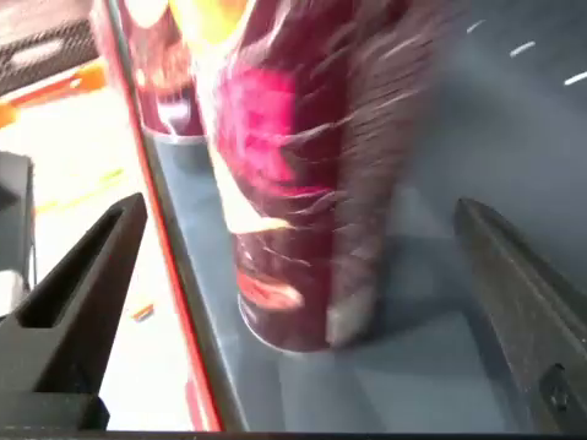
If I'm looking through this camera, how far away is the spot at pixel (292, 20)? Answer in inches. 3.5 inches.
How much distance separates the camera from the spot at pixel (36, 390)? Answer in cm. 6.3 centimetres.
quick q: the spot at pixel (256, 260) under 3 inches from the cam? Nope.
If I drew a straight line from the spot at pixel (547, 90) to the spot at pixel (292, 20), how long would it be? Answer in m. 0.312 metres.
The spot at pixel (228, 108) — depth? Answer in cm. 11.1 centimetres.
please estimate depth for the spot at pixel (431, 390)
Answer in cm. 18.0 centimetres.
